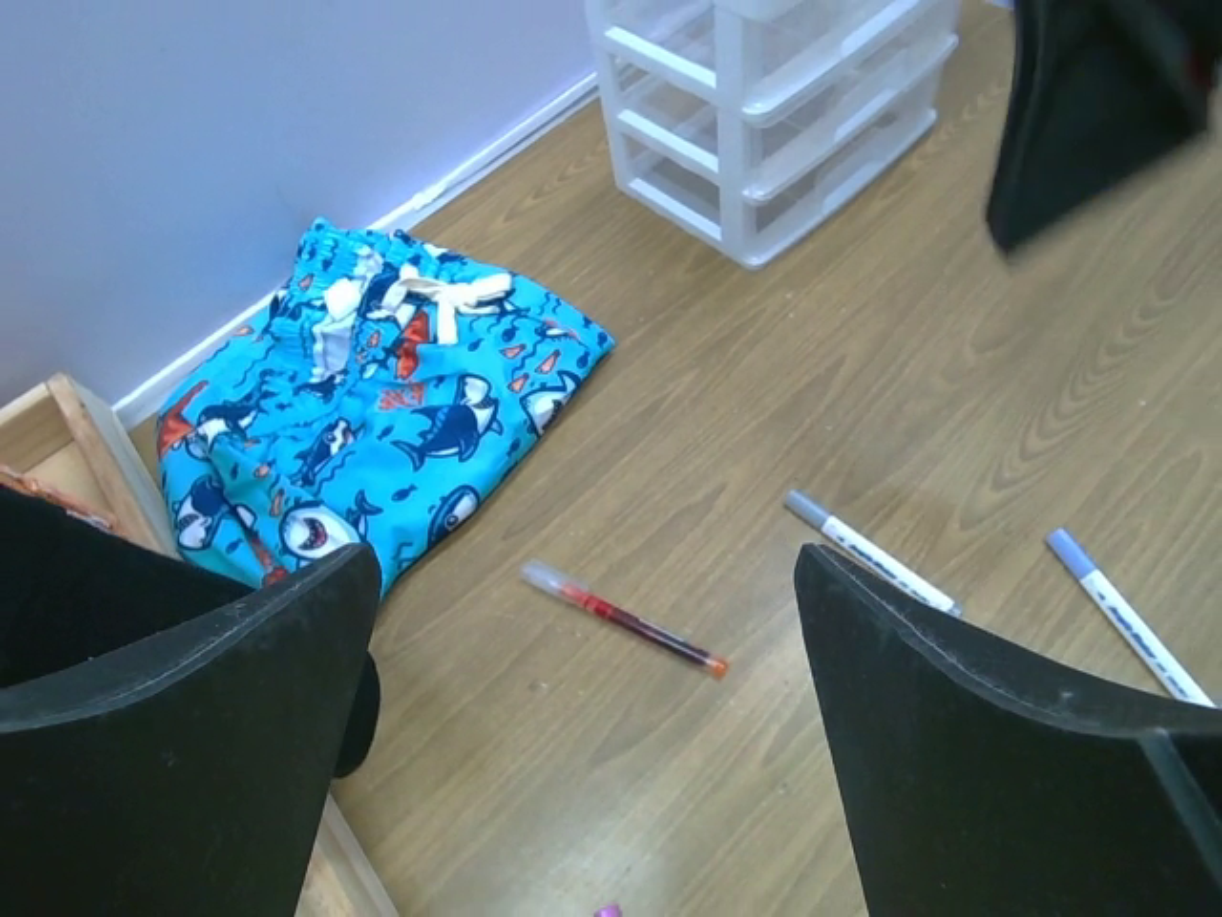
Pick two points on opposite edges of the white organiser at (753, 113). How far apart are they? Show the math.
Real span ≈ 26.4 cm
Edge pixels: (610, 133), (921, 133)
Apparent span = 921 − 610 = 311 px
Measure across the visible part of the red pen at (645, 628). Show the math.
Real span ≈ 14.0 cm
Edge pixels: (524, 567), (725, 669)
Apparent span = √((725 − 524)² + (669 − 567)²) = 225 px
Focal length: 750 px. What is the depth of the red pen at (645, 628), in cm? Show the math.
Distance = focal length × real span / apparent span = 750 × 14.0 / 225 = 46.7 cm
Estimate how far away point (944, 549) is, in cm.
45.5
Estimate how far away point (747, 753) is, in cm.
41.3
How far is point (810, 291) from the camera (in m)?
0.57
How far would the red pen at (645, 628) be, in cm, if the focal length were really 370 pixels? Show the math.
Distance = focal length × real span / apparent span = 370 × 14.0 / 225 = 23.0 cm
